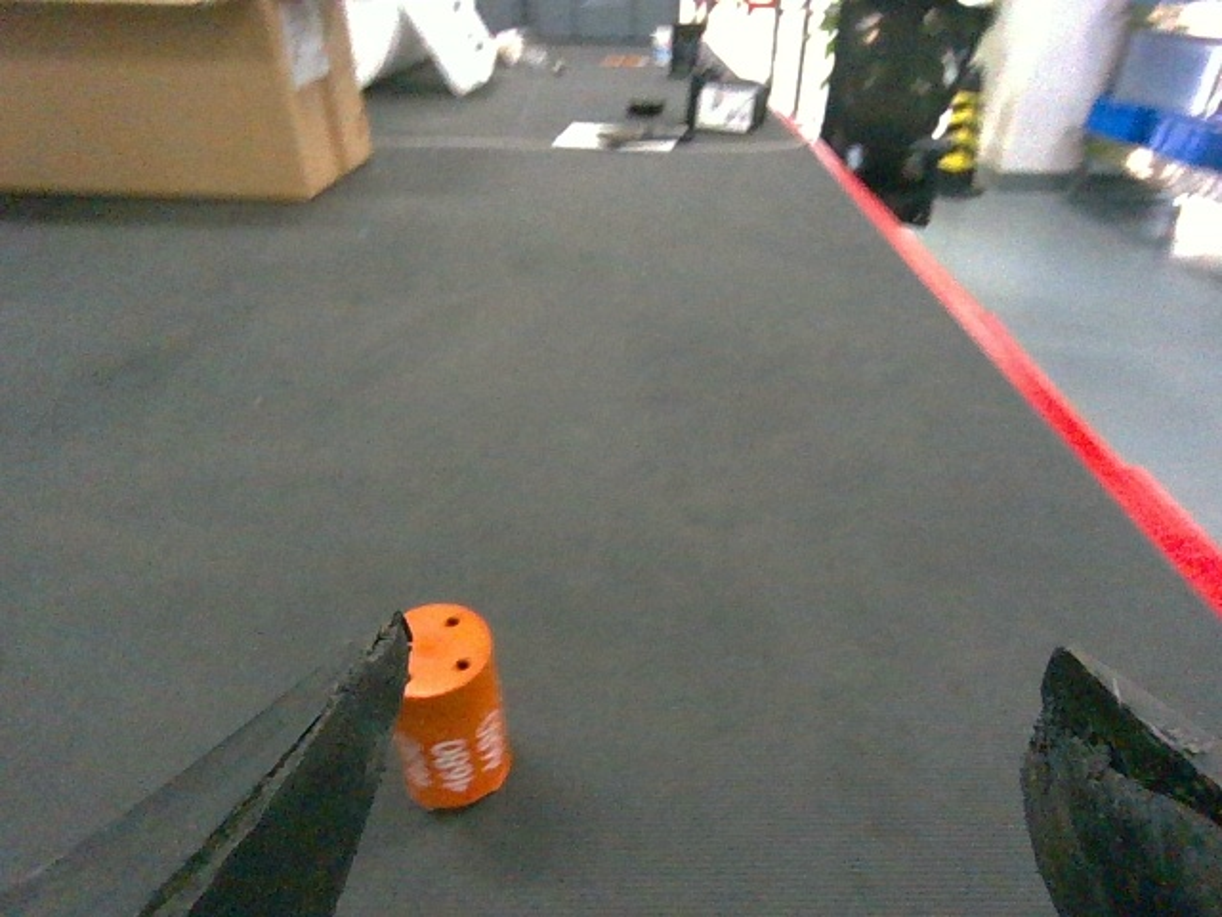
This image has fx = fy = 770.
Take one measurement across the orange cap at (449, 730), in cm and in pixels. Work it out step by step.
Actual size: about 8.7 cm
Edge pixels: (430, 604), (461, 804)
Size in the image = sqrt((461 - 430)^2 + (804 - 604)^2) = 202 px
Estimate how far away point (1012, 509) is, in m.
0.512
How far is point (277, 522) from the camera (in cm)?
48.6
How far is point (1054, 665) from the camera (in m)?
0.097
